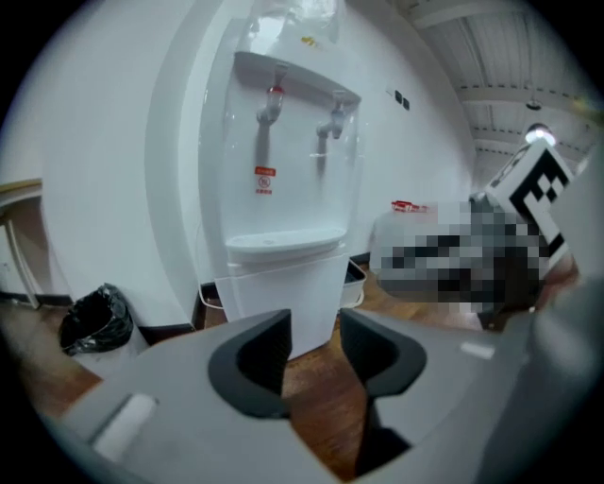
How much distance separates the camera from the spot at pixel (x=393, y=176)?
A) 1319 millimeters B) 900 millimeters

B

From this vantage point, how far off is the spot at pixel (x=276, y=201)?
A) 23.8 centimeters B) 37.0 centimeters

A

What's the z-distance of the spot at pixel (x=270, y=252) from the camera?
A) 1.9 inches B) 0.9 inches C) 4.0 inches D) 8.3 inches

D

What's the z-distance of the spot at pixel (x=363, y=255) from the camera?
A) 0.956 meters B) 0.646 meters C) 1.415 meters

A

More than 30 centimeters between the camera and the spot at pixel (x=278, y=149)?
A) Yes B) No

B

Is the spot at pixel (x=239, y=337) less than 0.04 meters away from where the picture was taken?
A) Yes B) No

B

